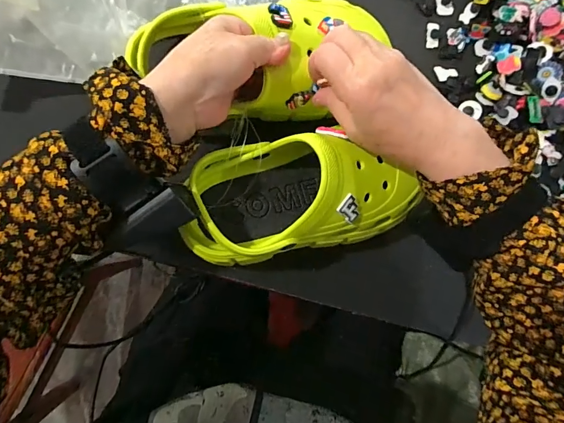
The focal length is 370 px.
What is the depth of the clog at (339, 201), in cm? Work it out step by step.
Edges: (178, 230), (418, 181)
Physical size ≈ 21.4 cm
Size in the image = √((418 − 178)² + (230 − 181)²) = 245 px
Distance from the camera = focal length × physical size ÷ size in the image = 370 × 21.4 ÷ 245 = 32.3 cm
